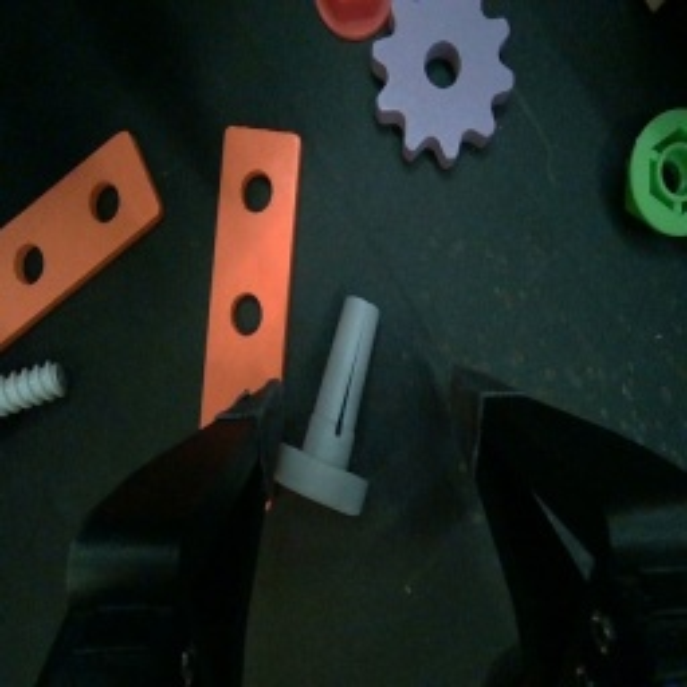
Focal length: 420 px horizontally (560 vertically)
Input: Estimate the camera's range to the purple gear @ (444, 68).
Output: 16.7 cm
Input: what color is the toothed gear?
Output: the gear is light purple.
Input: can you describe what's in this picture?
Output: a black two-fingered gripper is over a dark surface scattered with colorful toy-like construction parts, including strips with holes, a gear, and a peg with a wide head.
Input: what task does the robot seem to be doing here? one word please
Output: grasping
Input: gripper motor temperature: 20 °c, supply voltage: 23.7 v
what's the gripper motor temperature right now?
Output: the gripper motor is at 20 °c.
